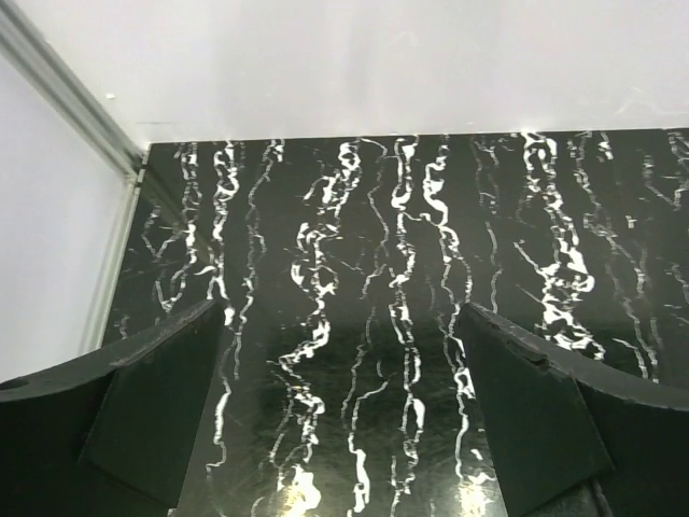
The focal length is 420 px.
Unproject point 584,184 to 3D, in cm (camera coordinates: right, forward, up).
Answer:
(28.4, 49.7, 9.3)

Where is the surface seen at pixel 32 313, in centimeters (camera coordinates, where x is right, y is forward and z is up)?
(-31.6, 41.9, -5.2)

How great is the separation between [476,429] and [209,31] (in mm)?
465

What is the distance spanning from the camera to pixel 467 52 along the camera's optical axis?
426mm

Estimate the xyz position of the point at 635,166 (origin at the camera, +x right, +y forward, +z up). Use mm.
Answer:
(350, 502, 116)

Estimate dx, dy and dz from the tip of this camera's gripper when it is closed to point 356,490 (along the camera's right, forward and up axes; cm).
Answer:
(1.2, 23.6, -19.1)

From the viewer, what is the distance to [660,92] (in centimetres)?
47.0

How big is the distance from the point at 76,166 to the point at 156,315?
0.647 ft

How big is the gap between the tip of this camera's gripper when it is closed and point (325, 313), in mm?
309

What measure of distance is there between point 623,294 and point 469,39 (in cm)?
30.9

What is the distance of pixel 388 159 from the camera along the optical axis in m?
0.531

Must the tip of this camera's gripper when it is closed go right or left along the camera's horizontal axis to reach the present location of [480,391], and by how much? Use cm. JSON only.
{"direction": "right", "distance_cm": 4.4}

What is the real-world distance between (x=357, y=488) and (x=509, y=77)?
45.0 cm

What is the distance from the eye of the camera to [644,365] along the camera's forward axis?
411mm

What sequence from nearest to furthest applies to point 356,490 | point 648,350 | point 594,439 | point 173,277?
point 594,439 → point 356,490 → point 648,350 → point 173,277

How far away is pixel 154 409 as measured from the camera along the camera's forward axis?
0.098 m

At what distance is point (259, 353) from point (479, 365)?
1.132 ft

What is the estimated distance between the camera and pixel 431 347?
0.433 m

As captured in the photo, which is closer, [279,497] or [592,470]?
[592,470]

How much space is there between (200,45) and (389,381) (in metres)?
0.390

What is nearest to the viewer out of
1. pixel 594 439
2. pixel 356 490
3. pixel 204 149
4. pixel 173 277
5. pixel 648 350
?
pixel 594 439

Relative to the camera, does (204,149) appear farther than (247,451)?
Yes

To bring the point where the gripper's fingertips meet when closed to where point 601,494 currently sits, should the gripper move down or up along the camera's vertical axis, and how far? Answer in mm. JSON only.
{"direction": "down", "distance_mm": 20}

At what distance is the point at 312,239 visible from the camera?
493 mm

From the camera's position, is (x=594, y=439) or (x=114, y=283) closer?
(x=594, y=439)

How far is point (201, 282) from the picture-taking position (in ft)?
1.576

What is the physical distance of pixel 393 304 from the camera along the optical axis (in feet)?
1.492
